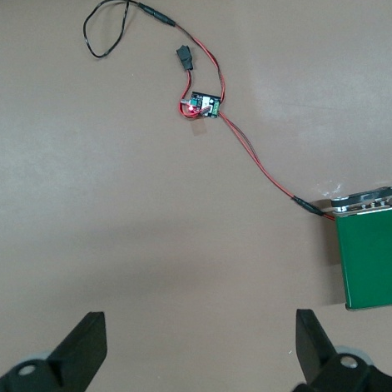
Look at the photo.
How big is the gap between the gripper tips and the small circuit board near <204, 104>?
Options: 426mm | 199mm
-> 426mm
